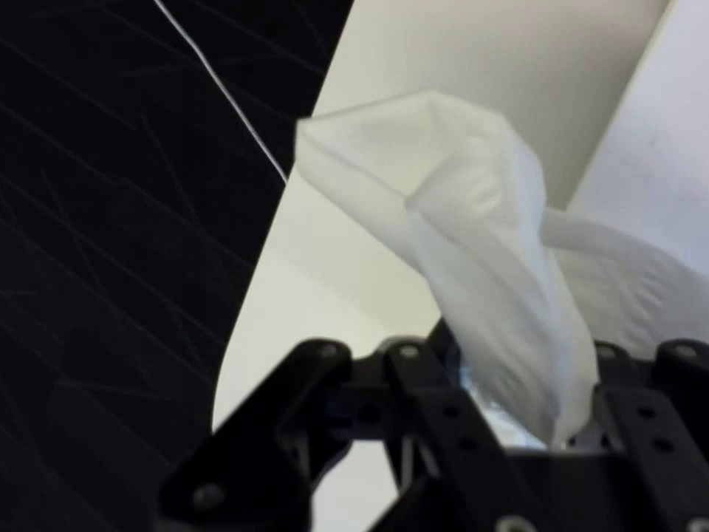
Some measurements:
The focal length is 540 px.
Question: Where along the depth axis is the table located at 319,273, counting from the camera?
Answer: It's 0.212 meters away.

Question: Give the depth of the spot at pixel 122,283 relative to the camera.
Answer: The depth is 1.288 meters.

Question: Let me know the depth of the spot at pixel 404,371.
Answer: About 0.116 meters.

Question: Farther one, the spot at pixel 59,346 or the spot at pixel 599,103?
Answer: The spot at pixel 59,346 lies farther out.

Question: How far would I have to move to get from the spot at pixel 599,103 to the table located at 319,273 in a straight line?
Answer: It comes to 0.114 meters.

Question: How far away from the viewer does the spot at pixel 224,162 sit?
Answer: 1.130 meters from the camera.

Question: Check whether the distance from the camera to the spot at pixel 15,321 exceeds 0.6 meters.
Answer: yes

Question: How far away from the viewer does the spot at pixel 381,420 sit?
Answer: The spot at pixel 381,420 sits about 0.123 meters away.

